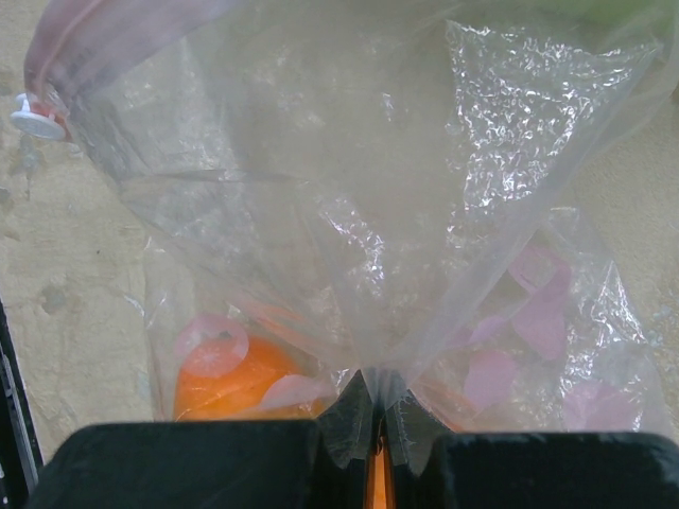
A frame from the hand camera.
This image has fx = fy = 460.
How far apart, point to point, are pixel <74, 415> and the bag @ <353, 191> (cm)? Approximately 17.3 cm
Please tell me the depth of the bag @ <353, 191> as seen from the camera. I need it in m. Approximately 0.229 m
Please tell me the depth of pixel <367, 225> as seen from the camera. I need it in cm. Approximately 22.9 cm
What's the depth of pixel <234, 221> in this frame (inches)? Approximately 9.1 in
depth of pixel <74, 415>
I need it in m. Approximately 0.233 m
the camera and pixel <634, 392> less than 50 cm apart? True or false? True
